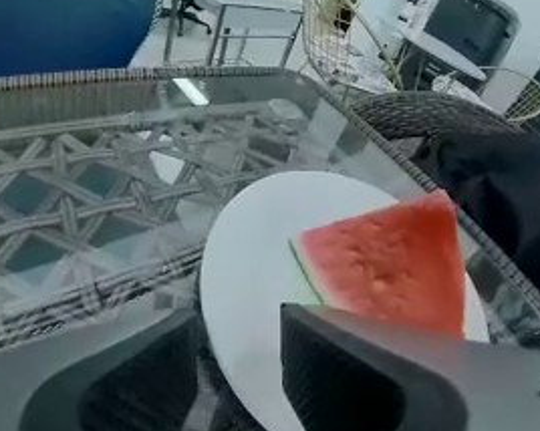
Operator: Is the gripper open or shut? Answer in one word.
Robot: Open
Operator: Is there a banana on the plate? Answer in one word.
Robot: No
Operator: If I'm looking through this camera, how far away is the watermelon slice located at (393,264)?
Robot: approx. 120 mm
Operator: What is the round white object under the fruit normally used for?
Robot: It is normally used for holding or serving food.
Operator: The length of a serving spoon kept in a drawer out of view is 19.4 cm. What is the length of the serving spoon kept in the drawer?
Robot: The serving spoon is 19.4 cm long.
